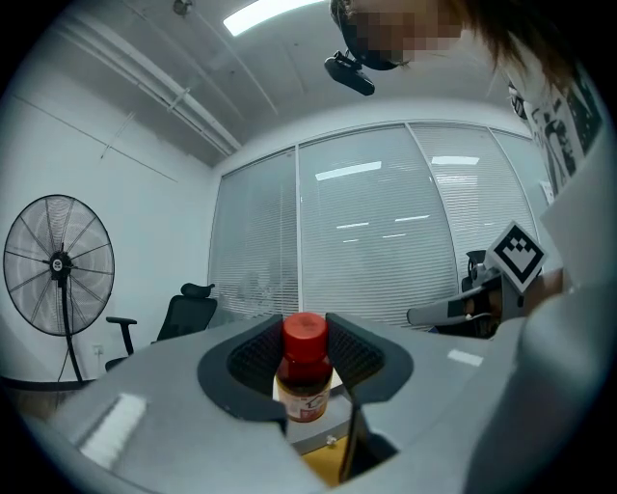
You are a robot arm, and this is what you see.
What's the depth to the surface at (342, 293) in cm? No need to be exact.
96 cm

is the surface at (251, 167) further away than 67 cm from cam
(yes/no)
yes

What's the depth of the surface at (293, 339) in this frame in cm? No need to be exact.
9 cm

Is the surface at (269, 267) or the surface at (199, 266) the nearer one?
the surface at (269, 267)

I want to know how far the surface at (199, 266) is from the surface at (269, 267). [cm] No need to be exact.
92 cm

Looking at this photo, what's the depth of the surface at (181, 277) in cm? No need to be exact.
120 cm

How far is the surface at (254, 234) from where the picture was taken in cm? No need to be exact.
130 cm

